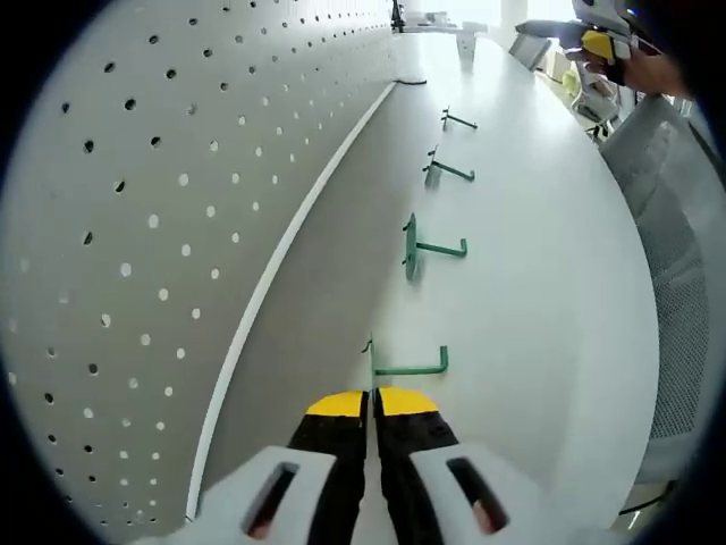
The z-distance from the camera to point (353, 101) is 223 millimeters.
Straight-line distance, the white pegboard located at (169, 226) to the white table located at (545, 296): 224 millimeters.
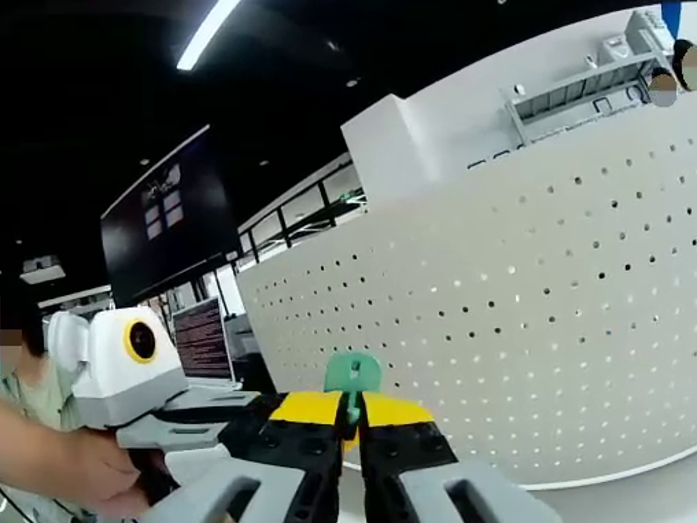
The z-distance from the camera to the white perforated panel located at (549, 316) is 200 millimeters.
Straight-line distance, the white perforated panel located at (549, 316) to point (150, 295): 904 millimeters.
